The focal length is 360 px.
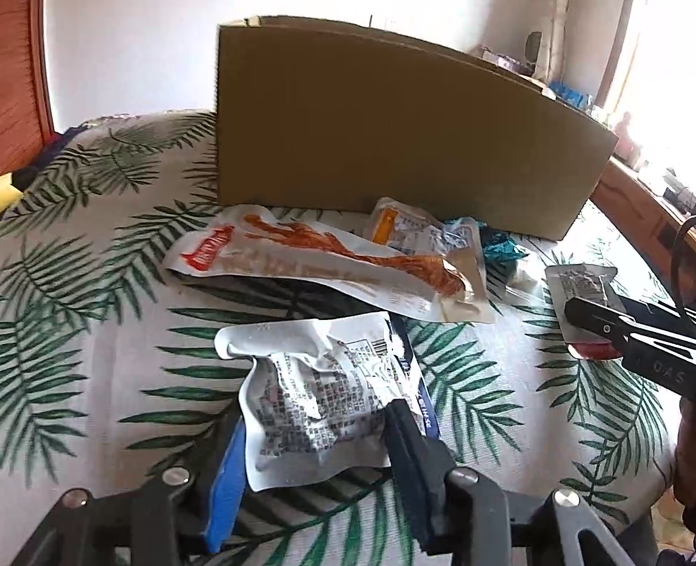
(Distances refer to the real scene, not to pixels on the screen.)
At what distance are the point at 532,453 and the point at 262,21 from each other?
1.453ft

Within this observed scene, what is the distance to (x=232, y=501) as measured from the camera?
74mm

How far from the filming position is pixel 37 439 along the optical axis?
0.305 feet

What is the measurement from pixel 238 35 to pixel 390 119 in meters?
0.10

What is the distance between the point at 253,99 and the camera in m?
0.18

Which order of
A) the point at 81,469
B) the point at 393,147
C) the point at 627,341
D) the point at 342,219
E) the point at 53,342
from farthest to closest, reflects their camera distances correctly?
the point at 342,219 → the point at 393,147 → the point at 627,341 → the point at 53,342 → the point at 81,469

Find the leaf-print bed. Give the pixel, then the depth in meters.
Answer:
[37,338], 0.126 meters

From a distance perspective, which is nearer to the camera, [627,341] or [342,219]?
[627,341]

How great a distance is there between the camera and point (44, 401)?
4.17 inches

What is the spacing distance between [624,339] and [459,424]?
4.63 inches

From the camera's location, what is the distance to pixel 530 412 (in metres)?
0.16

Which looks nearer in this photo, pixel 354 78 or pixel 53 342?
pixel 53 342

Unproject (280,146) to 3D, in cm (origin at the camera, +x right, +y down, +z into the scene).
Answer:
(-4.0, -8.4, 20.2)

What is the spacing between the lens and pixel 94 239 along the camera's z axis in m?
0.18

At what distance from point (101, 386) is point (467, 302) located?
177mm

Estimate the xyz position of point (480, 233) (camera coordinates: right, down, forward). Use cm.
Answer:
(9.4, -3.6, 23.8)

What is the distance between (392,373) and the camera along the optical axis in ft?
0.41

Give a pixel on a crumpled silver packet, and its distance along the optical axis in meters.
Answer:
[320, 395], 0.109 meters

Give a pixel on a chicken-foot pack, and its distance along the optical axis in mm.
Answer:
(326, 268), 171 mm

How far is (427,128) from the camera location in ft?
0.67
